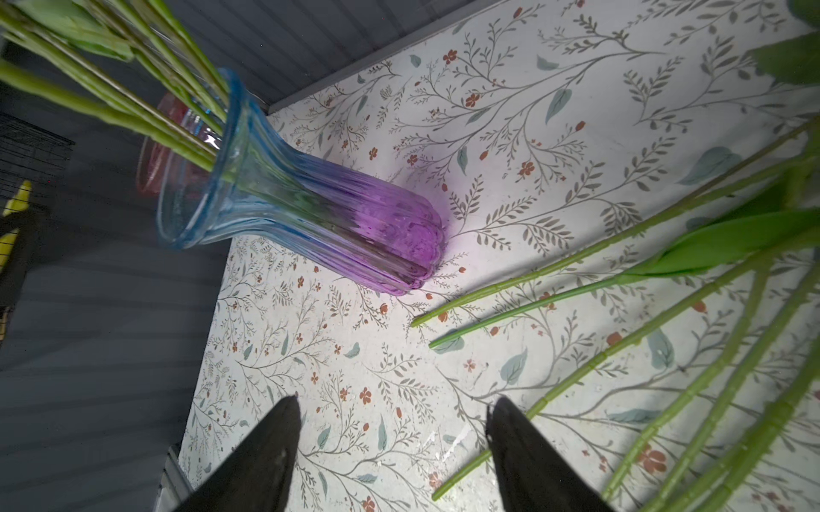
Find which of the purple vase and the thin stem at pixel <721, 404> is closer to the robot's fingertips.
The purple vase.
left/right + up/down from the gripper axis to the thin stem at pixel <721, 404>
7.0 inches to the right and 2.1 inches down.
